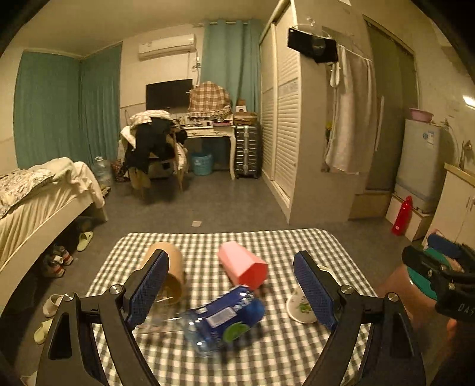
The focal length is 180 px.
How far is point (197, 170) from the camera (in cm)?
259.1
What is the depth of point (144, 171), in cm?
169.4
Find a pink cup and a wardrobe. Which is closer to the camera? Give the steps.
Pink cup: pixel (241, 267), depth ~ 29.0 cm
Wardrobe: pixel (284, 119), depth ~ 157.0 cm
Comparison: 29.0 < 157.0
Answer: pink cup
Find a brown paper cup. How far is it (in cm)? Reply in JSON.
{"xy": [176, 264], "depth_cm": 28.6}
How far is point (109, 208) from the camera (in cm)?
169.9
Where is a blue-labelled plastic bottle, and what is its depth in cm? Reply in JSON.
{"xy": [225, 321], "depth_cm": 19.3}
